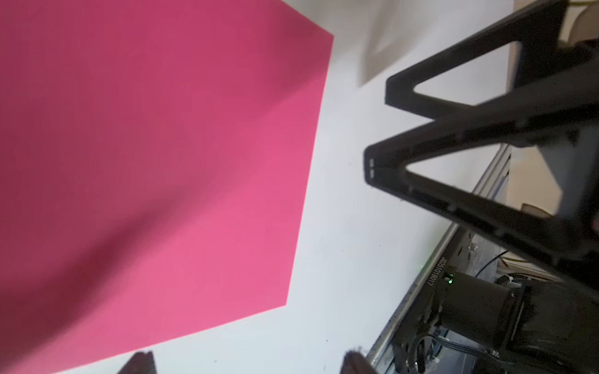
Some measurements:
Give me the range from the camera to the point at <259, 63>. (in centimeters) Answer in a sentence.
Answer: The estimated depth of the point at <259, 63> from the camera is 13.7 centimeters.
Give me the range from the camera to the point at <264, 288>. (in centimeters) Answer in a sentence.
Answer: The estimated depth of the point at <264, 288> from the camera is 16.6 centimeters.
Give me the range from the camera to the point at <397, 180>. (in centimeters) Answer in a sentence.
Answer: The estimated depth of the point at <397, 180> from the camera is 13.9 centimeters.
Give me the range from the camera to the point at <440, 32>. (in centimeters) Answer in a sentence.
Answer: The estimated depth of the point at <440, 32> from the camera is 27.4 centimeters.
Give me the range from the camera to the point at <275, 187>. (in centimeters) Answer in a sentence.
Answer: The estimated depth of the point at <275, 187> from the camera is 15.9 centimeters.
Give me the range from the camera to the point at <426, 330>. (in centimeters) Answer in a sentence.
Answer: The estimated depth of the point at <426, 330> from the camera is 34.5 centimeters.
